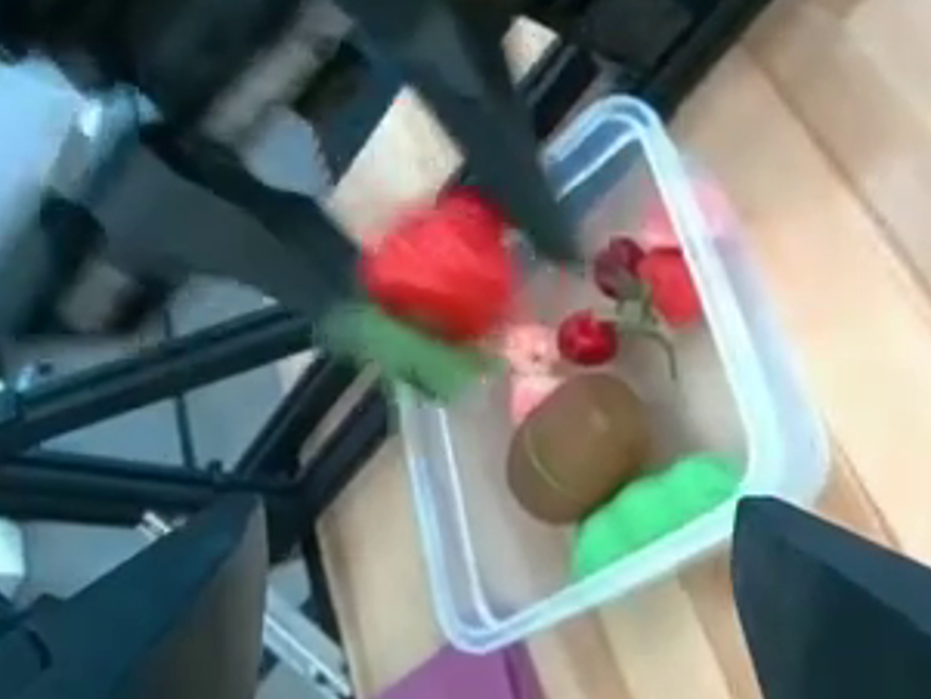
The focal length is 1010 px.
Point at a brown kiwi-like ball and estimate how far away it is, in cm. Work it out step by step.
Location: (576, 446)
Edges: (518, 503), (638, 395)
Apparent size = sqrt((638 - 518)^2 + (503 - 395)^2) = 161 px
Physical size ≈ 6.6 cm
Distance = focal length * physical size / apparent size = 1010 * 6.6 / 161 = 41.4 cm
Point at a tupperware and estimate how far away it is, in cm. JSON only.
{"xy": [784, 446], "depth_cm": 29.7}
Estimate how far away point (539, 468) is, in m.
0.409
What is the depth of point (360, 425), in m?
0.577
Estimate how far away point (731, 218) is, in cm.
40.0
